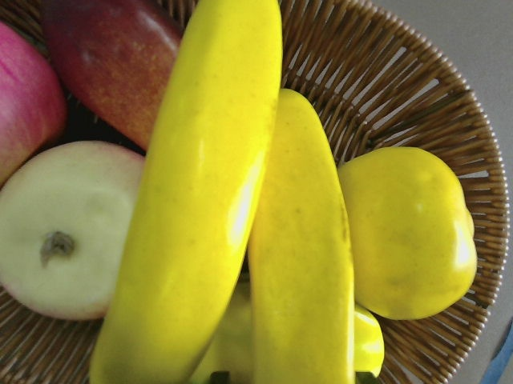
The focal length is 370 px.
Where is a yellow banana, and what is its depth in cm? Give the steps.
Pixel: (214, 126)
Opposite edges: (142, 180), (254, 211)
Size in pixels = √((254 - 142)² + (211 - 180)²) = 116 px
Physical size ≈ 3.5 cm
Depth = focal length · physical size / size in pixels = 370 · 3.5 / 116 = 11.2 cm
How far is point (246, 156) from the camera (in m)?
0.112
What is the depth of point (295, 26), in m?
0.185
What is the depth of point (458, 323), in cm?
18.6
